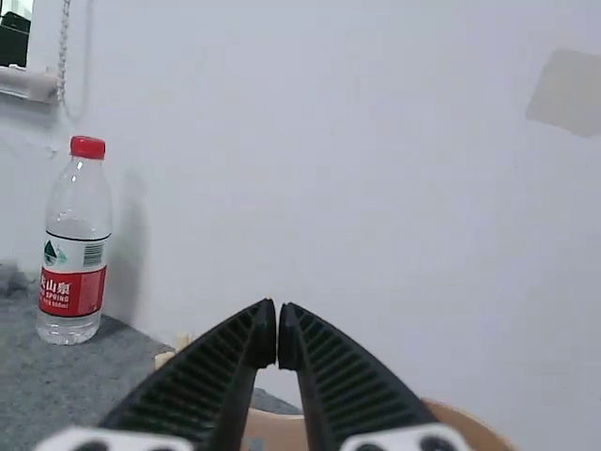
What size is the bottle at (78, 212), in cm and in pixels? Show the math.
Actual span ~ 22.3 cm
Endpoints: (67, 344), (86, 136)
Span in pixels = sqrt((86 - 67)**2 + (344 - 136)**2) = 209 px
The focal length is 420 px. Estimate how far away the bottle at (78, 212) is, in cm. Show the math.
Depth = focal length * actual span / span in pixels = 420 * 22.3 / 209 = 44.8 cm
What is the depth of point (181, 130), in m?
0.495
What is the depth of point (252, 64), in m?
0.455
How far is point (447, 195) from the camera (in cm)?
38.6
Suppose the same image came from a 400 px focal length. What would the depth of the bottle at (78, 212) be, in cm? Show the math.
Depth = focal length * actual span / span in pixels = 400 * 22.3 / 209 = 42.7 cm
